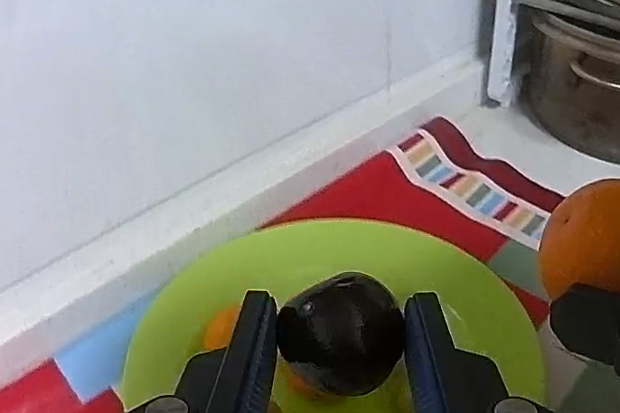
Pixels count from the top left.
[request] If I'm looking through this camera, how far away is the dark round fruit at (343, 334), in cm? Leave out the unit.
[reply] 11.0
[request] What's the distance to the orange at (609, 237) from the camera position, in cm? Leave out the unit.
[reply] 12.7
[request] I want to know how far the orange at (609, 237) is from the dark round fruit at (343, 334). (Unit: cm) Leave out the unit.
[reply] 7.1
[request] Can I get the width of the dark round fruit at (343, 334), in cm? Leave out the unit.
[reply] 2.6
